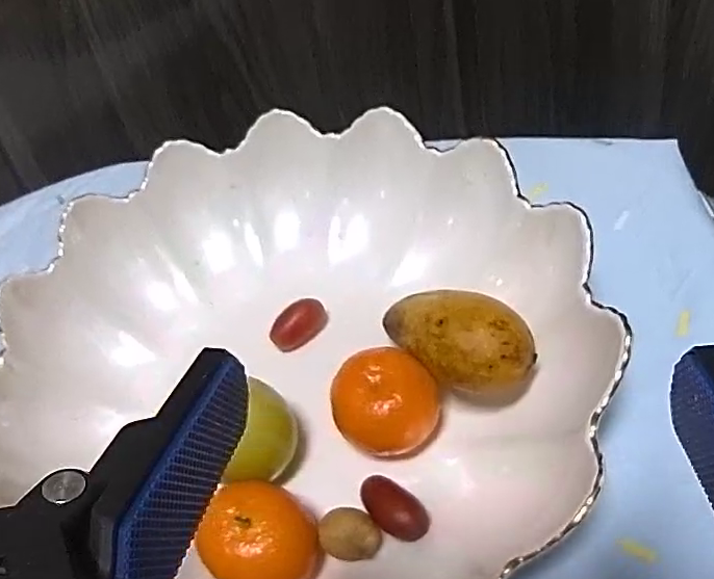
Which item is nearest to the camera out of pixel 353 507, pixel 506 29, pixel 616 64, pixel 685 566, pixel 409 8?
pixel 685 566

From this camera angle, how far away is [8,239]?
42.9 centimetres

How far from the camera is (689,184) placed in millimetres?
333

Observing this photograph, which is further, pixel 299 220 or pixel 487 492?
pixel 299 220

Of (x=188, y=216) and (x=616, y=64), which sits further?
(x=616, y=64)

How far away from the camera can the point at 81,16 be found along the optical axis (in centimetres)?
44.3

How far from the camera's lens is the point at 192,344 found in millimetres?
338

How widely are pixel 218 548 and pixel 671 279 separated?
24.8 centimetres

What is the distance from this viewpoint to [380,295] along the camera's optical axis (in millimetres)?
334

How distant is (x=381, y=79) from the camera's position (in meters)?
0.615

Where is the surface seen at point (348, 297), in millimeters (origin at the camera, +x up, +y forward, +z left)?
(-4, 339, 5)

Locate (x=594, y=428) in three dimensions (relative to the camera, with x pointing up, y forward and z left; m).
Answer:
(-0.051, 0.209, -0.080)

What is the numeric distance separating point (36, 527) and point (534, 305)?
0.234m

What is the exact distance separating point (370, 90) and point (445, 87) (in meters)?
0.094

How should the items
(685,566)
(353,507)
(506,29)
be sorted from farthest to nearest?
1. (506,29)
2. (353,507)
3. (685,566)

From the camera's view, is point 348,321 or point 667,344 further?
point 348,321

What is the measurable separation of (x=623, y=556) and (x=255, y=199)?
259mm

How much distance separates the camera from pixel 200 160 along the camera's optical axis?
1.146 feet

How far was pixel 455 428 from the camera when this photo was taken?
0.904 feet

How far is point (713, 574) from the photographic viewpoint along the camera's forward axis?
0.683 ft

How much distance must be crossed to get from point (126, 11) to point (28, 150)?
0.146 metres

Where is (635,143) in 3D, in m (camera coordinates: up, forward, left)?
(0.089, 0.367, -0.174)

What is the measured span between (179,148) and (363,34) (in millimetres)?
297
